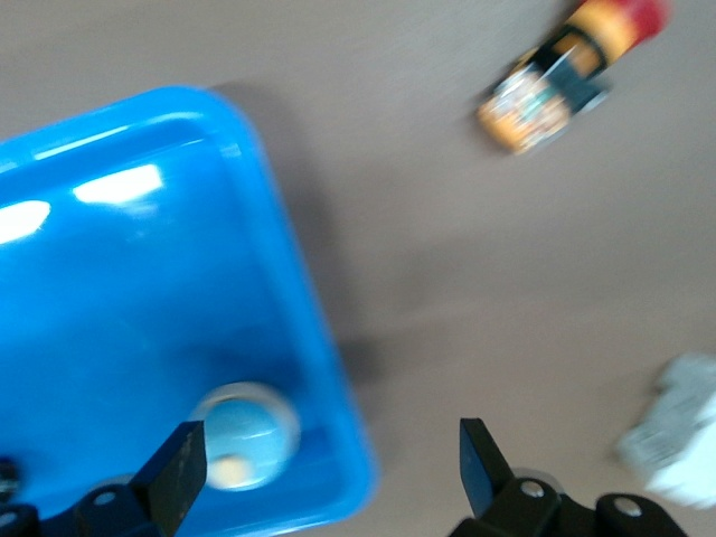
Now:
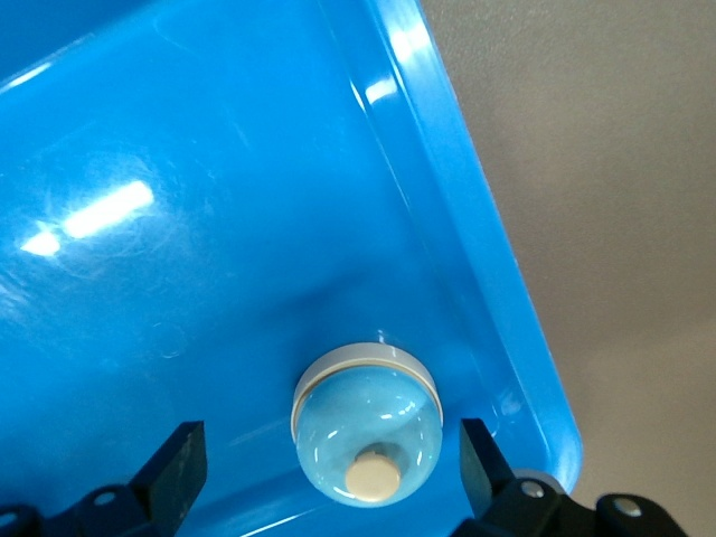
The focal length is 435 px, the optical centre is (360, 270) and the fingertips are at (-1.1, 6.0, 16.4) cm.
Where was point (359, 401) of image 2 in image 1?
[234, 422]
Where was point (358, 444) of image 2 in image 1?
[227, 450]
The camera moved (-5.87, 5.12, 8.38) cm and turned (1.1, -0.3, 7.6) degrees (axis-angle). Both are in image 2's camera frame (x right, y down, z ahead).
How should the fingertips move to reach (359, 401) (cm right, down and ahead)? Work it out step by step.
Same point in image 1: (234, 422)
Lens distortion: small
With the camera's turn undone = (234, 422) rotated by (-1.1, 0.3, -7.6) degrees = (257, 447)
Disparity in x = 257 − 359 = -102 px
Pixels from centre = 257 − 360 = -103 px
Depth = (focal length × move right − pixels from centre × move ahead) ÷ disparity = (435 × (-5.87) − (-103) × 8.38) ÷ (-102) = (-2553.45 − (-863.14)) ÷ (-102) = -1690.31 ÷ (-102) = 16.6 cm
Right of the camera = (x − centre x) × depth ÷ focal length = (359 − 360) × 16.6 ÷ 435 = 0.0 cm
Down from the camera = (y − centre y) × depth ÷ focal length = (401 − 270) × 16.6 ÷ 435 = 5.0 cm
From the fingertips = (right, down, depth) − fingertips = (0.0, 5.0, 16.6) − (-1.1, 6.0, 16.4) = (1.1, -1.0, 0.2) cm
Between the fingers? yes
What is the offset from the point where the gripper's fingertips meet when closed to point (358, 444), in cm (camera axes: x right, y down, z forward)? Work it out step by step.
Same point in image 1: (227, 450)
Lens distortion: small
With the camera's turn undone = (227, 450) rotated by (-1.1, 0.3, -7.6) degrees = (254, 476)
Disparity in x = 254 − 358 = -104 px
Pixels from centre = 254 − 360 = -106 px
Depth = (focal length × move right − pixels from centre × move ahead) ÷ disparity = (435 × (-5.87) − (-106) × 8.38) ÷ (-104) = (-2553.45 − (-888.28)) ÷ (-104) = -1665.17 ÷ (-104) = 16.0 cm
Right of the camera = (x − centre x) × depth ÷ focal length = (358 − 360) × 16.0 ÷ 435 = -0.1 cm
Down from the camera = (y − centre y) × depth ÷ focal length = (444 − 270) × 16.0 ÷ 435 = 6.4 cm
From the fingertips = (right, down, depth) − fingertips = (-0.1, 6.4, 16.0) − (-1.1, 6.0, 16.4) = (1.0, 0.4, -0.4) cm
Between the fingers? yes
